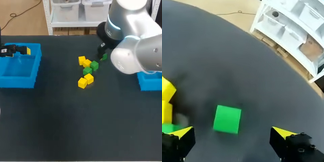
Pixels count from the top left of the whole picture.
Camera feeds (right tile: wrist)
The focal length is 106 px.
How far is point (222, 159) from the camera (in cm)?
12.3
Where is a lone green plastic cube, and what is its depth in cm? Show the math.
Location: (227, 119)
Endpoints: (225, 132), (229, 107)
Apparent size = √((229 − 225)² + (132 − 107)²) = 25 px
Real size ≈ 2.9 cm
Distance from the camera = focal length × real size / apparent size = 106 × 2.9 / 25 = 12.3 cm
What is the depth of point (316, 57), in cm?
103.7
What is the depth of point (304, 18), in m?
0.715
